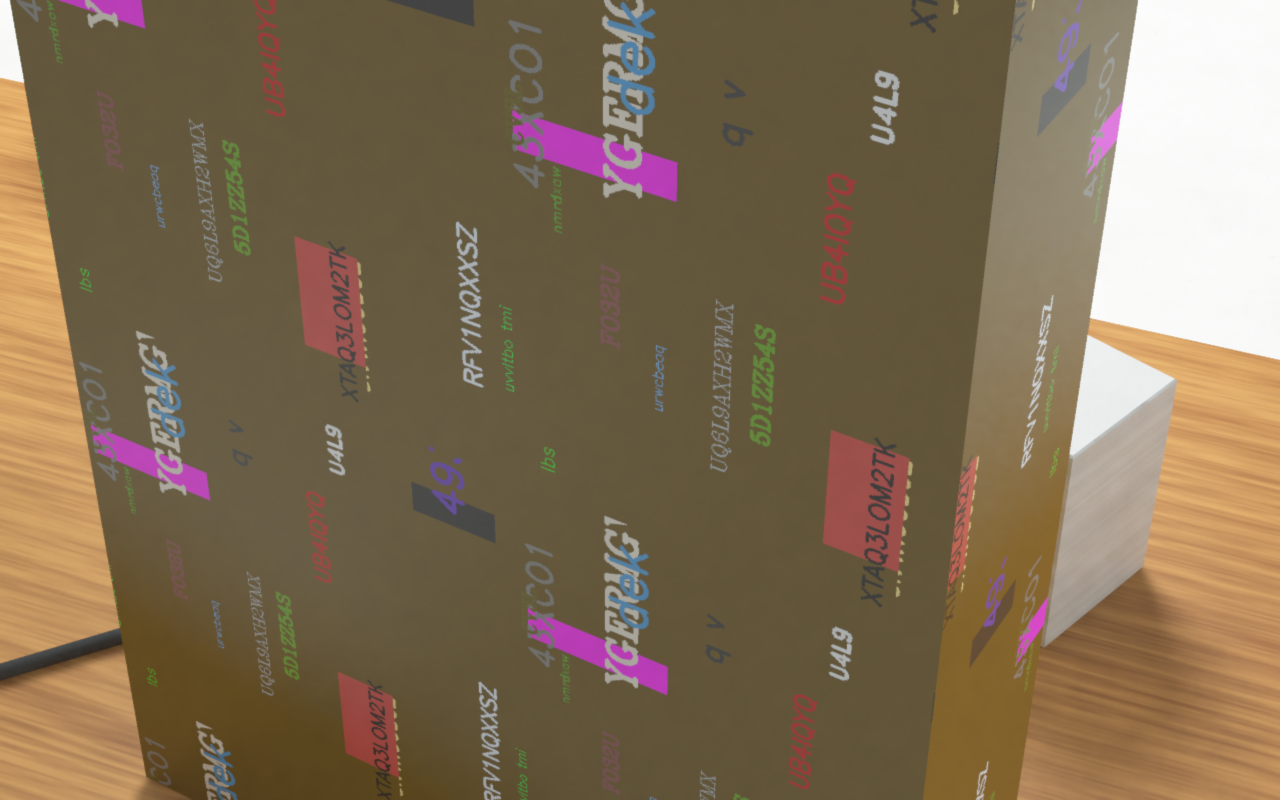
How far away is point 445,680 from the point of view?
509mm

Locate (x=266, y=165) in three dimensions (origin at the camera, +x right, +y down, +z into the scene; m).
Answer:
(-0.072, -0.045, 0.450)

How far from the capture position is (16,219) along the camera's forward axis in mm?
809

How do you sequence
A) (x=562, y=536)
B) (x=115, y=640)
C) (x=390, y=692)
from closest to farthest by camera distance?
(x=562, y=536) < (x=390, y=692) < (x=115, y=640)

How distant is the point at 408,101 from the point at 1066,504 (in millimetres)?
256

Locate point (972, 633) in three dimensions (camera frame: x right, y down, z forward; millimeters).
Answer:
(63, 44, 440)

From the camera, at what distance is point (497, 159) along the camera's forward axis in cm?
41.7

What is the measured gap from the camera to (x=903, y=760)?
44.5cm

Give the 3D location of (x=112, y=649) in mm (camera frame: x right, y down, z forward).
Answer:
(-145, 68, 638)

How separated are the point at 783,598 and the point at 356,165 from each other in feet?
0.375

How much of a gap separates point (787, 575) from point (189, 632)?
0.591 ft

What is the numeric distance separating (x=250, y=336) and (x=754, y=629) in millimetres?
122

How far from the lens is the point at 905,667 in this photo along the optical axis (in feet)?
1.415

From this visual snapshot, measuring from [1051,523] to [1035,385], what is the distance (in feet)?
0.174

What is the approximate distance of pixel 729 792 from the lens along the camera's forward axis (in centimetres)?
47.8

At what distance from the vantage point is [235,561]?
527 millimetres

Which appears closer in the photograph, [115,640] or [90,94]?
[90,94]

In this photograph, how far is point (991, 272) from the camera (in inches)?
14.84

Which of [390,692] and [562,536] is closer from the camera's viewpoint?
[562,536]

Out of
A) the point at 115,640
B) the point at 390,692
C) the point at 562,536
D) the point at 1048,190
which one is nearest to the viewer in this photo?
the point at 1048,190

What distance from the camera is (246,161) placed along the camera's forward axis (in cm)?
45.3

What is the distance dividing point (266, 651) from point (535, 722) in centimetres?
7.6

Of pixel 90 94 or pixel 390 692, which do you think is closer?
pixel 90 94
